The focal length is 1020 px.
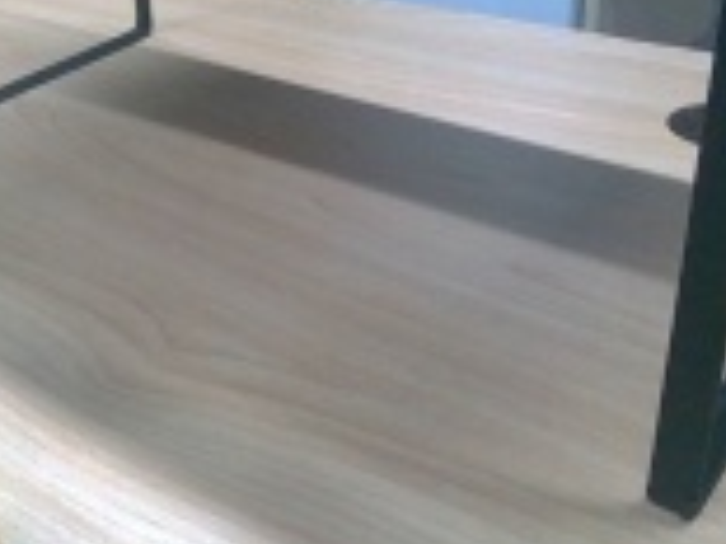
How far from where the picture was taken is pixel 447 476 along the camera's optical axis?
1.189 feet

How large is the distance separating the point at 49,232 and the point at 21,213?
0.028 metres

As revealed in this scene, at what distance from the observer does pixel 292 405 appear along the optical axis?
0.395 metres

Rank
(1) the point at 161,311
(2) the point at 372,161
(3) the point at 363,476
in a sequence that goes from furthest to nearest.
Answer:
(2) the point at 372,161, (1) the point at 161,311, (3) the point at 363,476

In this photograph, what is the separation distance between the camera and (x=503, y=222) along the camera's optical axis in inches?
20.06

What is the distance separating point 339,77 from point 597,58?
16.7 centimetres

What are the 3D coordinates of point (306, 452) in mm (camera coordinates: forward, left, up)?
(371, 21, -64)

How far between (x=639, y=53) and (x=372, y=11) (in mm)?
200

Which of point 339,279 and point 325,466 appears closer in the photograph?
point 325,466

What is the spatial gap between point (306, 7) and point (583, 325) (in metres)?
0.447

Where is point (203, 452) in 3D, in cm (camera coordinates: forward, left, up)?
(37.1, 5.9, -6.5)

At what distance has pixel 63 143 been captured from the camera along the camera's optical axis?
59.6 cm

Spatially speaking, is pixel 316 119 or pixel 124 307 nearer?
pixel 124 307

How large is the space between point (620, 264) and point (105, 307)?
232 mm

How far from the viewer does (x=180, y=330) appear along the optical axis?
434 millimetres

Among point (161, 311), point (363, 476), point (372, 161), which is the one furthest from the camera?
point (372, 161)

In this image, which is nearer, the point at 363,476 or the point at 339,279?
the point at 363,476

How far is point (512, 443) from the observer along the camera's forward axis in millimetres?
376

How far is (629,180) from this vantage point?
0.540m

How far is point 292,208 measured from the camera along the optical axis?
0.521 meters

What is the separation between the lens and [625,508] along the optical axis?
0.349m

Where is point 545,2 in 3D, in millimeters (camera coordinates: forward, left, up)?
(1789, -310, 468)

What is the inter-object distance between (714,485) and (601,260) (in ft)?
0.474
